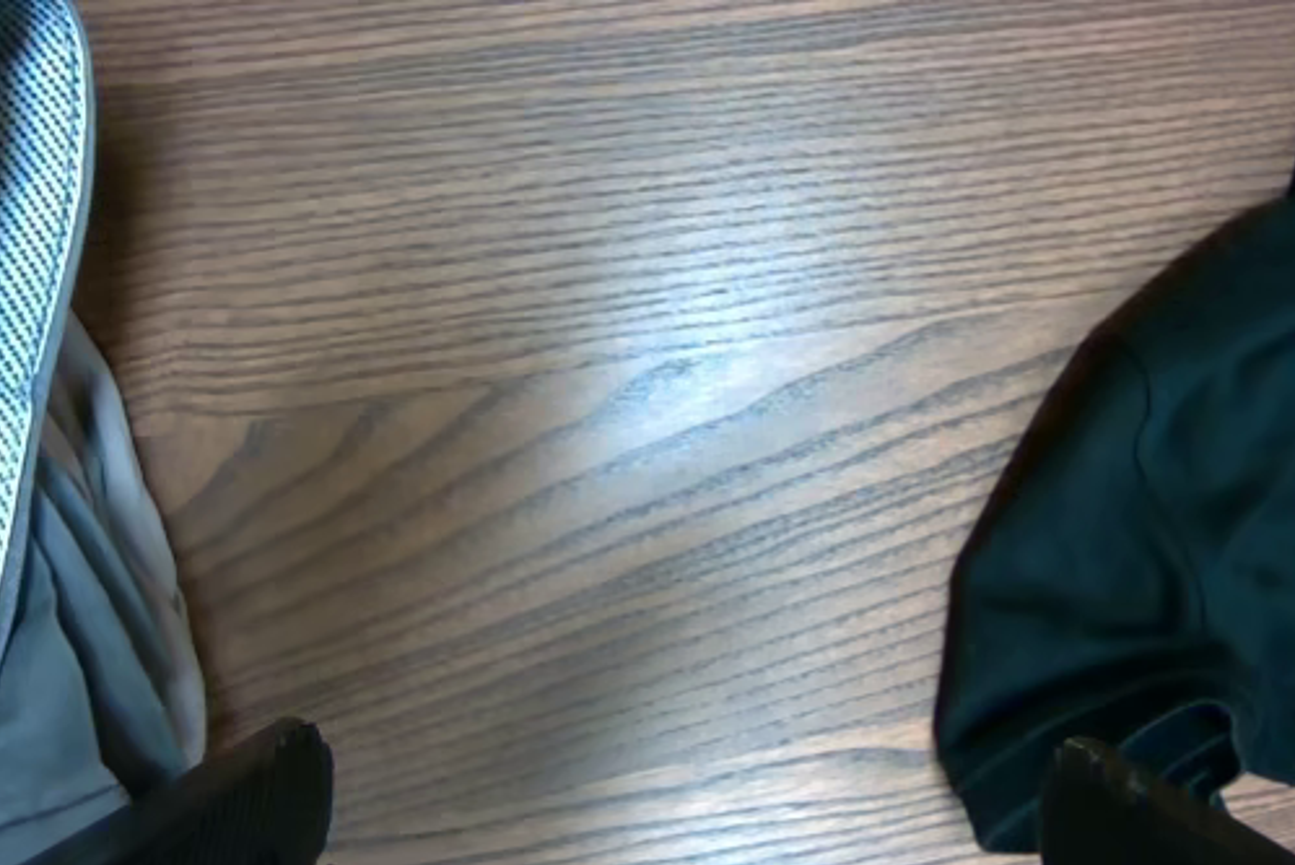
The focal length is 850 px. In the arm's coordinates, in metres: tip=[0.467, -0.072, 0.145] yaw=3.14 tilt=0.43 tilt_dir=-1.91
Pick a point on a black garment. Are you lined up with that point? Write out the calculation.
Black garment: pixel (1236, 585)
Going straight down, the gripper lands at: (613, 559)
Error right in the picture: about 0.199 m
Error up in the picture: about -0.012 m
Picture right, in the arm's axes = (cos(yaw), sin(yaw)) = (cos(3.14), sin(3.14)) = (-1.000, 0.002)
Picture up, in the arm's axes = (-sin(yaw), cos(yaw)) = (-0.002, -1.000)
Move = error right * picture right + error up * picture up = 0.199 * (-1.000, 0.002) + (-0.012) * (-0.002, -1.000) = (-0.199, 0.012) m
New position = tip + move = (0.467, -0.072) + (-0.199, 0.012) = (0.268, -0.060) m
Distance to move = sqrt((-0.199)^2 + 0.012^2) = 0.199 m
Lined up (within 0.02 m)? 0.199 >= 0.02, so no
